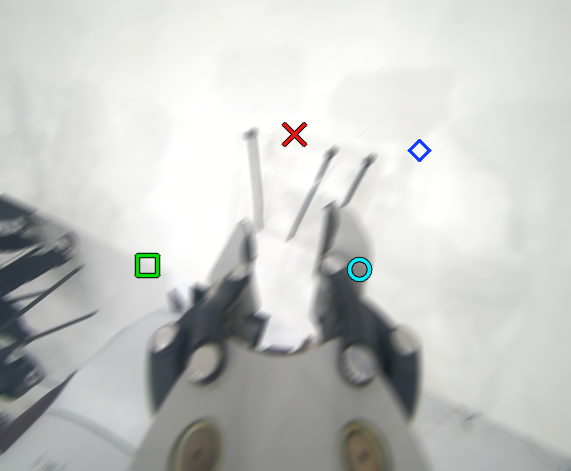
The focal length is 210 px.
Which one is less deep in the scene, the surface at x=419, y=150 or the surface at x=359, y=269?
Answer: surface at x=359, y=269
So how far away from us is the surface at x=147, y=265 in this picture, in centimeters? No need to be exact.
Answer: 138
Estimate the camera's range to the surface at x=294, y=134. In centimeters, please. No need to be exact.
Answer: 16
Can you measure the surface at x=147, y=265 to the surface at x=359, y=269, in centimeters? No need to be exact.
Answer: 167
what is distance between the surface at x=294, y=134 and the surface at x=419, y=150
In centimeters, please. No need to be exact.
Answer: 9
